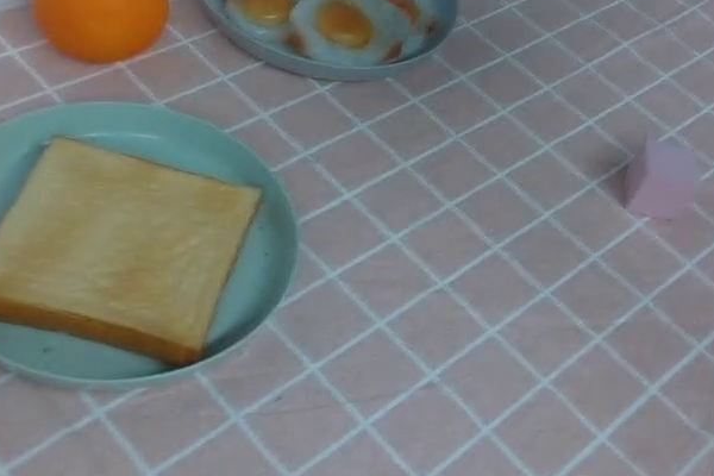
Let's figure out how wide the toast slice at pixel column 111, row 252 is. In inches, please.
4.5
